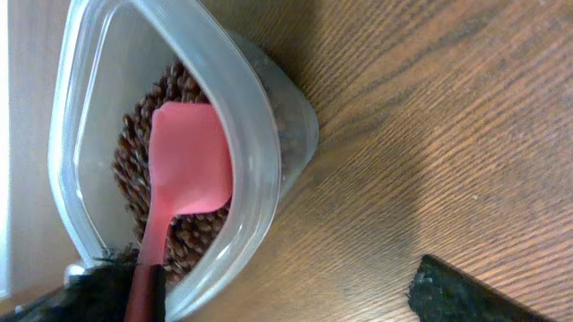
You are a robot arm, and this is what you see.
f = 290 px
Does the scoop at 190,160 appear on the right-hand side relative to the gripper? No.
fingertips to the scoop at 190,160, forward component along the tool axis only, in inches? Approx. 1.3 inches.
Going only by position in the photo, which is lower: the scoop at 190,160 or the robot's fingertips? The robot's fingertips.
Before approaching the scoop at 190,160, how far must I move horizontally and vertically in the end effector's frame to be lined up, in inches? Left 1.5 inches / up 0.9 inches.
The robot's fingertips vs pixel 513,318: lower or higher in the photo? Higher.
